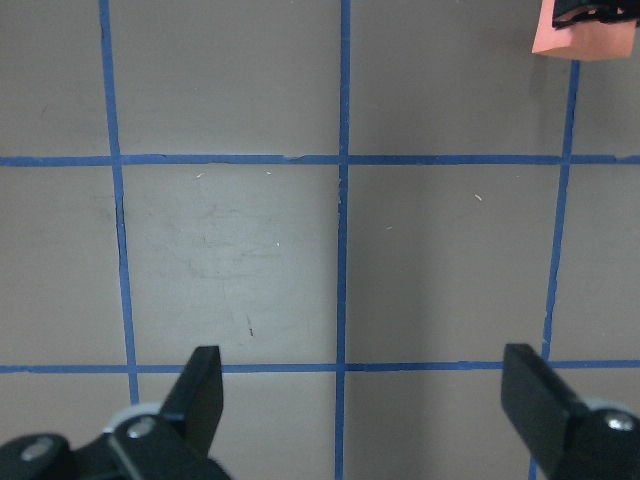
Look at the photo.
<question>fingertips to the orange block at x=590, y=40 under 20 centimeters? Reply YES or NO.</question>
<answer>NO</answer>
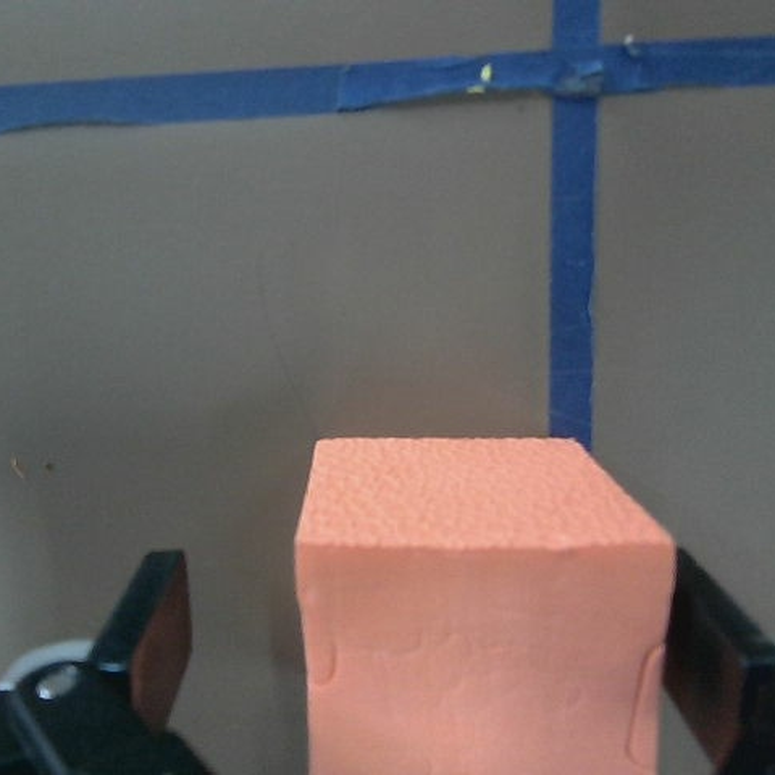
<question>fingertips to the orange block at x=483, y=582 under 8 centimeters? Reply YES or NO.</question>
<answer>YES</answer>
